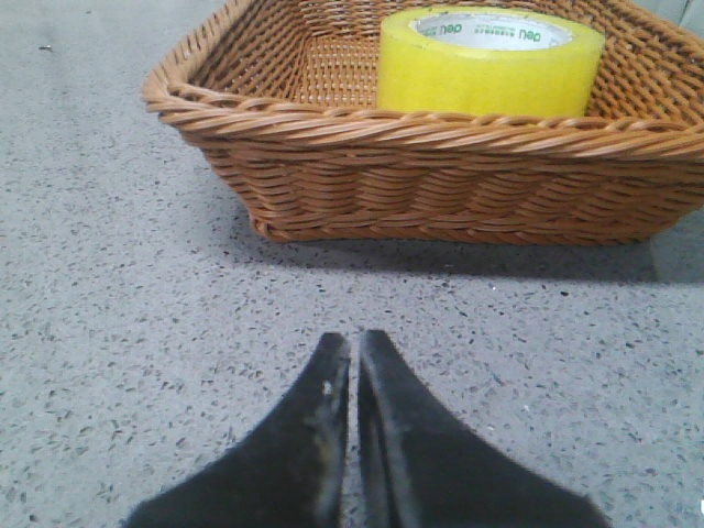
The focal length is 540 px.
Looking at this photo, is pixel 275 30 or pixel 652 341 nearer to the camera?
pixel 652 341

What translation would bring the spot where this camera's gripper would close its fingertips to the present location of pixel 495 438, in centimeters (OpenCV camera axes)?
(4.2, 2.4, 4.3)

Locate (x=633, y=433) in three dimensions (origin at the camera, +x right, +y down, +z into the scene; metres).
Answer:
(0.083, 0.057, 0.162)

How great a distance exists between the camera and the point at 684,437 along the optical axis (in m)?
0.161

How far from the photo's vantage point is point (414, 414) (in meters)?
0.078

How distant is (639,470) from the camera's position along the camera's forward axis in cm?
15.2

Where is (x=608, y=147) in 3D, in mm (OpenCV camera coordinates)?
(80, -30, 172)

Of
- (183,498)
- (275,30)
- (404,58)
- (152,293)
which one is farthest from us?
(275,30)

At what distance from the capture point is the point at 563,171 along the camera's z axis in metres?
0.182

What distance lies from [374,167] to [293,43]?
0.237 m

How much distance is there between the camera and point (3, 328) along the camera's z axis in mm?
188

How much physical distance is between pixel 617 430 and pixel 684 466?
0.019m

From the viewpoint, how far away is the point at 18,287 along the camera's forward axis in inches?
8.07

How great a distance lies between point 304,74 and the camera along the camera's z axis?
0.377 meters

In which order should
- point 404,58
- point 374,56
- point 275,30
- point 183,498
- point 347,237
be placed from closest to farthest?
point 183,498 → point 347,237 → point 404,58 → point 275,30 → point 374,56

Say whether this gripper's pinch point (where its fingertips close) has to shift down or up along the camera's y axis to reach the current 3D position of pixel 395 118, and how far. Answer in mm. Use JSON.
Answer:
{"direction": "up", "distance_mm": 73}

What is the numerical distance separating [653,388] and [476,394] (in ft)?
0.189

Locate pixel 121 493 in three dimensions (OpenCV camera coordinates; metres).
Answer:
(-0.060, 0.065, 0.143)

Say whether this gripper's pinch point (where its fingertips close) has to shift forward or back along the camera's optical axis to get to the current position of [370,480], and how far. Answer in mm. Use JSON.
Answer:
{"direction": "back", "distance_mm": 22}

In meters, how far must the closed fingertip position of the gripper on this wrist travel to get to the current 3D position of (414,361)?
0.069

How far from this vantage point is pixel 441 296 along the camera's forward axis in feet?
0.686

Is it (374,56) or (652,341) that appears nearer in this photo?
(652,341)

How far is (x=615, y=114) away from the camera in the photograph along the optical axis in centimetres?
29.2

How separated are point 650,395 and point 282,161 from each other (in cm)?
14.2

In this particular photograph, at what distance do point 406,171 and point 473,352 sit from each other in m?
0.067

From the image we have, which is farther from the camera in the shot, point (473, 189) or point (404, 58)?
point (404, 58)
